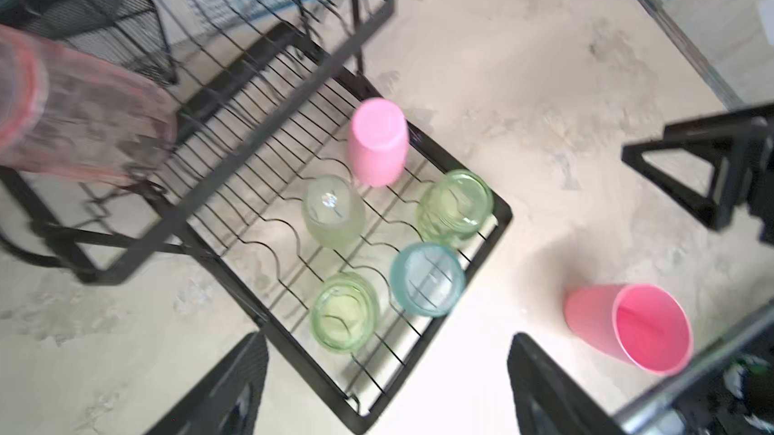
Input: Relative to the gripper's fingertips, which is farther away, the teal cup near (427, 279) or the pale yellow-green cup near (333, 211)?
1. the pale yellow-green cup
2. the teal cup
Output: 1.
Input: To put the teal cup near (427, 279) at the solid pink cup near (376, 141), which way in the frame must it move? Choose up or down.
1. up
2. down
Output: 1.
